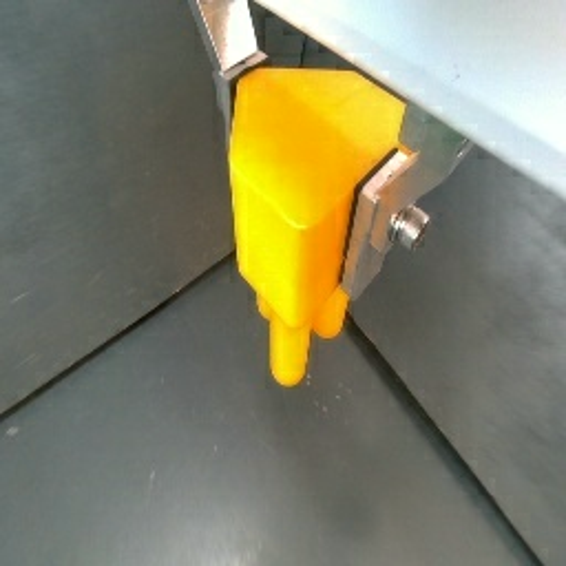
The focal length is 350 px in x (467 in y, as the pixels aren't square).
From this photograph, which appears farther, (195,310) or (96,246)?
(195,310)

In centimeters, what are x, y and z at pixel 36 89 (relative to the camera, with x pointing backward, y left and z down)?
(-23.5, 16.4, -10.1)

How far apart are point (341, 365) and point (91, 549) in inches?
7.64

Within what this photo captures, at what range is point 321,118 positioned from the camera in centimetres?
12.7

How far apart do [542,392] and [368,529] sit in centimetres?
12.7

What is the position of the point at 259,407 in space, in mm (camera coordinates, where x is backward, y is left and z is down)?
(-258, 12, 69)

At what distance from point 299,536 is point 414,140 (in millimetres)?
199

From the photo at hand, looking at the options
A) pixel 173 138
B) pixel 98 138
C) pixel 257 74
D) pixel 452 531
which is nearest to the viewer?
pixel 257 74

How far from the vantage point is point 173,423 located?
0.827 ft

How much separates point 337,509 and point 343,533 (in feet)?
0.037

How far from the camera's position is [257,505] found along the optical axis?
0.753 feet

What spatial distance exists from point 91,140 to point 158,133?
0.048 m

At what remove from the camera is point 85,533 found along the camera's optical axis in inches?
8.65

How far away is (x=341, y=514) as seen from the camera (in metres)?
0.228

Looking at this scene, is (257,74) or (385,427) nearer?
(257,74)

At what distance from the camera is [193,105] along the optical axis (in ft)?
0.928

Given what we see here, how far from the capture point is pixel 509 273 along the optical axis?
225 mm

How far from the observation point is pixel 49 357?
0.833 feet

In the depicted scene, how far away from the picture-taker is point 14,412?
0.827ft

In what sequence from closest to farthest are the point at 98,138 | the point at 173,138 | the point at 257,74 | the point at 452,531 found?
1. the point at 257,74
2. the point at 452,531
3. the point at 98,138
4. the point at 173,138

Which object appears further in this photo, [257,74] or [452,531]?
[452,531]

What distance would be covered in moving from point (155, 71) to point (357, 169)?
0.717 ft

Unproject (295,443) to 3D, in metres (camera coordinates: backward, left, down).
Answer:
(-0.248, -0.014, 0.085)
